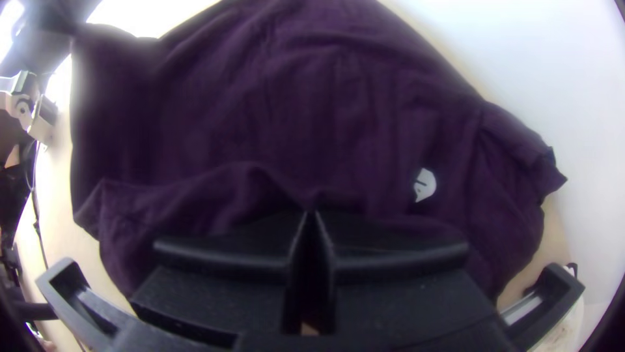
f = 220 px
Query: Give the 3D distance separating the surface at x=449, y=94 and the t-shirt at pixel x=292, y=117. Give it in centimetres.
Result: 19.2cm
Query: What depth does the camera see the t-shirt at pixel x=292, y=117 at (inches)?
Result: 8.3in
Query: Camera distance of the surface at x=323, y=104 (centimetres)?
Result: 21.8cm
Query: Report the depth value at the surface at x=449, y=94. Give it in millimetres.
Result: 233mm
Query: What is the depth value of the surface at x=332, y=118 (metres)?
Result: 0.213m
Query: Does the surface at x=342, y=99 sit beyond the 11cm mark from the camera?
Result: yes
